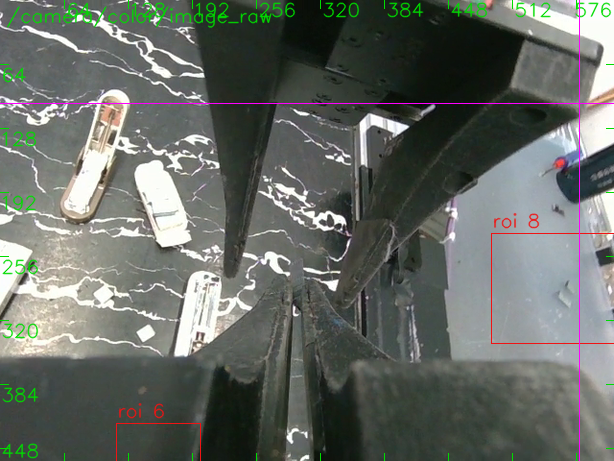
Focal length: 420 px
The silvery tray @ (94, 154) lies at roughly thirty-six centimetres from the camera.
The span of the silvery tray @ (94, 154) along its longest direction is eleven centimetres.
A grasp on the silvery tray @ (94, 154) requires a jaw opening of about three centimetres.
